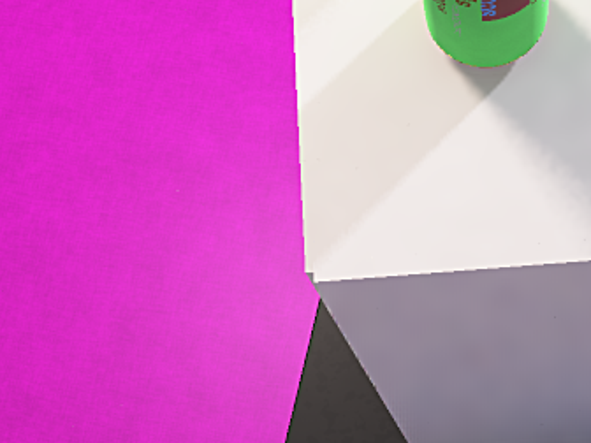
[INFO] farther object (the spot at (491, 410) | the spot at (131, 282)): The spot at (131, 282).
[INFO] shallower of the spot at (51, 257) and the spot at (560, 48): The spot at (560, 48).
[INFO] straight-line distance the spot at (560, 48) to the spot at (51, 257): 68.9 in.
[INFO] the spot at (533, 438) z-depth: 44.2 in.
